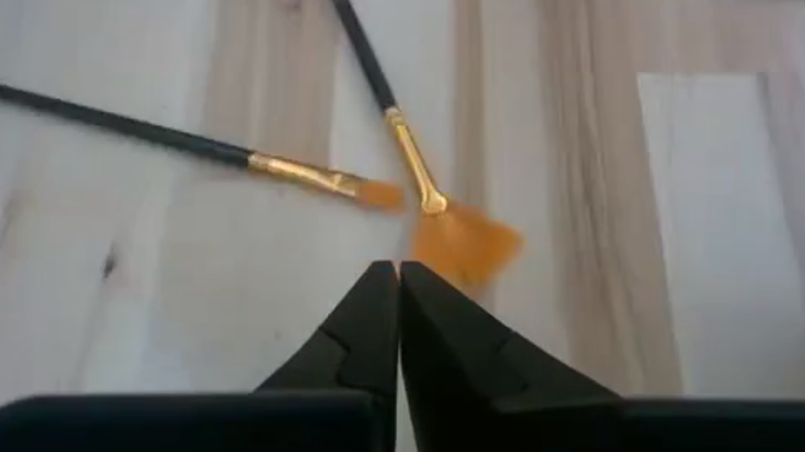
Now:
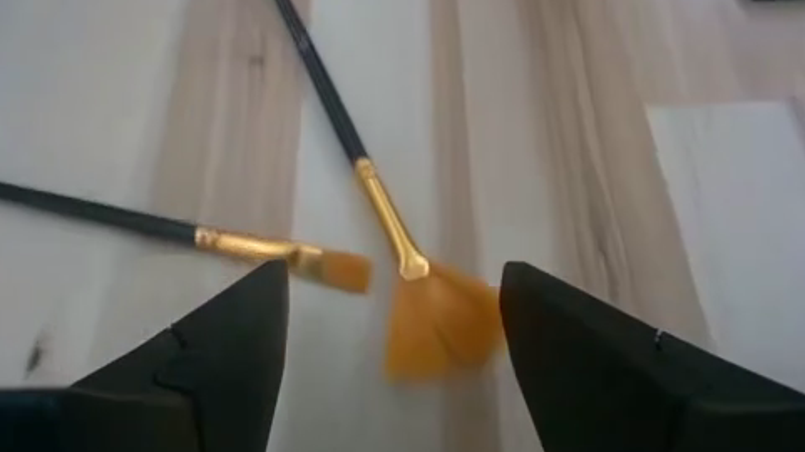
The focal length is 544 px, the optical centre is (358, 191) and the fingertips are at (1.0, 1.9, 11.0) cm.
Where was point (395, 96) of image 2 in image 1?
[421, 50]
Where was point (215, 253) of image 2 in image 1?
[265, 175]
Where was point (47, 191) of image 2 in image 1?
[109, 112]
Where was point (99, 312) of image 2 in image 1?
[164, 228]
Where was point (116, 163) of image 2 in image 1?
[169, 89]
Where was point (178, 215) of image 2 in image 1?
[229, 140]
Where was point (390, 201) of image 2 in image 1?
[415, 146]
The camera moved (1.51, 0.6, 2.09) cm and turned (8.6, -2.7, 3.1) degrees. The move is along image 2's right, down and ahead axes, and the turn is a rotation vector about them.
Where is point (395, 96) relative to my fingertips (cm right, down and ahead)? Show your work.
In image 1: (421, 50)
Lens distortion: small
Corrected for the turn = (421, 50) rotated by (-8.6, 2.7, -3.1) degrees = (440, 130)
Disparity in x = 440 - 395 = 45 px
Pixels from centre = 440 - 358 = 82 px
Depth = (focal length × move right - pixels from centre × move ahead) / disparity = (544 × 1.51 - 82 × 2.09) / 45 = (821.44 - 171.38) / 45 = 650.06 / 45 = 14.4 cm
Right of the camera = (x - centre x) × depth / focal length = (395 - 358) × 14.4 / 544 = 1.0 cm
Down from the camera = (y - centre y) × depth / focal length = (96 - 191) × 14.4 / 544 = -2.5 cm
From the fingertips = (right, down, depth) - fingertips = (1.0, -2.5, 14.4) - (1.0, 1.9, 11.0) = (0.0, -4.4, 3.4) cm
Would the fingertips close on that exact spot? no
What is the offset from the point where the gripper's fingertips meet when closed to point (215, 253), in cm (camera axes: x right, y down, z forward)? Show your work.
In image 1: (265, 175)
Lens distortion: small
Corrected for the turn = (265, 175) rotated by (-8.6, 2.7, -3.1) degrees = (292, 261)
Disparity in x = 292 - 215 = 77 px
Pixels from centre = 292 - 358 = -66 px
Depth = (focal length × move right - pixels from centre × move ahead) / disparity = (544 × 1.51 - (-66) × 2.09) / 77 = (821.44 - (-137.94)) / 77 = 959.38 / 77 = 12.5 cm
Right of the camera = (x - centre x) × depth / focal length = (215 - 358) × 12.5 / 544 = -3.3 cm
Down from the camera = (y - centre y) × depth / focal length = (253 - 191) × 12.5 / 544 = 1.4 cm
From the fingertips = (right, down, depth) - fingertips = (-3.3, 1.4, 12.5) - (1.0, 1.9, 11.0) = (-4.3, -0.5, 1.5) cm
Would the fingertips close on that exact spot? no
